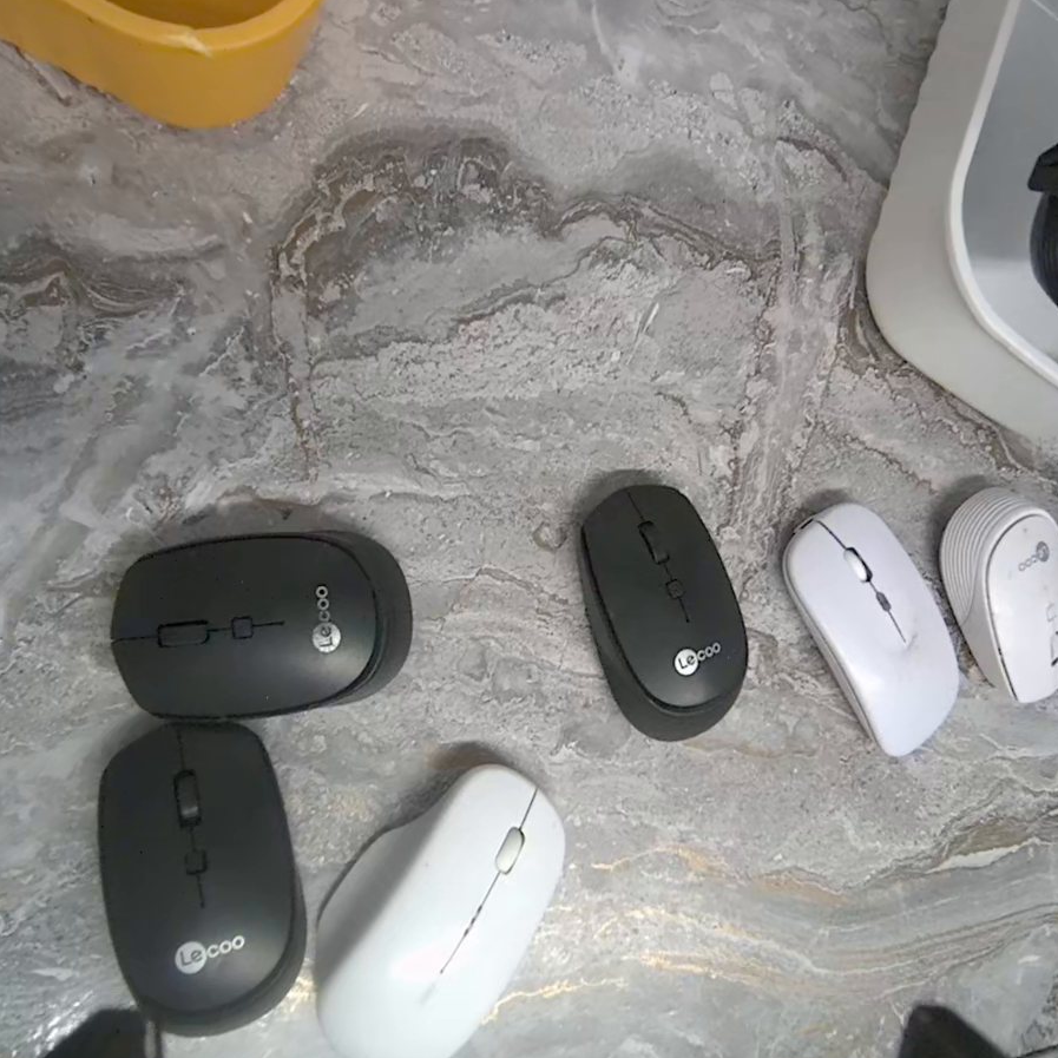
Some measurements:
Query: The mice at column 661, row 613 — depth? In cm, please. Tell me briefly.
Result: From the viewpoint of this photo, the mice at column 661, row 613 is 30.4 centimetres away.
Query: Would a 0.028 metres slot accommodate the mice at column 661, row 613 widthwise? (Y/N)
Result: N
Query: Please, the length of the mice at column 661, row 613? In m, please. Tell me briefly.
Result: In real life, the mice at column 661, row 613 is about 0.097 metres long.
